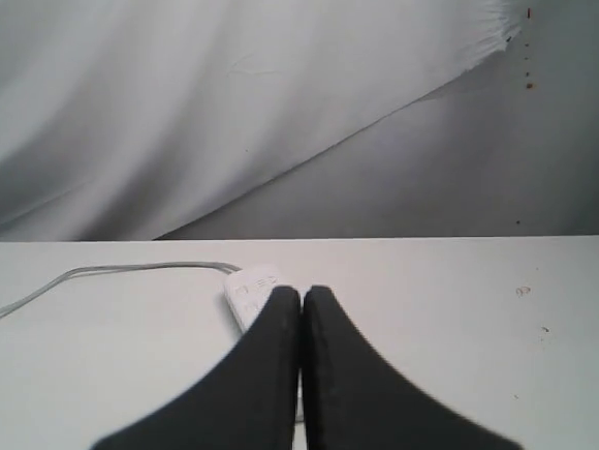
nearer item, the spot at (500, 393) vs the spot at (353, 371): the spot at (353, 371)
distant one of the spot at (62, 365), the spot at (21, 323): the spot at (21, 323)
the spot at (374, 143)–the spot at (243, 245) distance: 34 centimeters
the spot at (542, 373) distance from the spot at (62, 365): 49 centimeters
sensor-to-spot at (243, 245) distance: 79 centimeters
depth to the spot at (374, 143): 96 centimeters
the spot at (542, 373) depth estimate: 46 centimeters
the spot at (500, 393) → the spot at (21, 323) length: 57 centimeters
